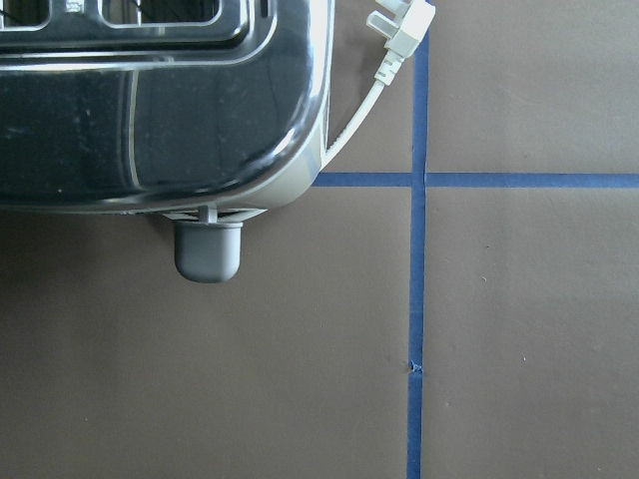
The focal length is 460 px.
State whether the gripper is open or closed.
No gripper fingers can be clearly seen in the photo, so it isn't possible to tell.
Estimate the extra distance from the camera to point (304, 465) compared with point (246, 57). Answer in inches. Number only.
7.7
does point (623, 403) exceed 20in in distance from the camera
Return a boolean.
False
I'd like the distance from the camera to the white plug at (405, 30). Answer in inches. Number only.
11.2
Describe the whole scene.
A shiny toaster-like appliance with rounded corners sits at the upper left, with a grey lever or knob sticking out from its near side. A white cord ending in a plug lies beside it. The flat brownish-grey surface is marked with crossing blue lines, and the right side is otherwise empty.
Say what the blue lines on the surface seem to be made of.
Blue adhesive tape
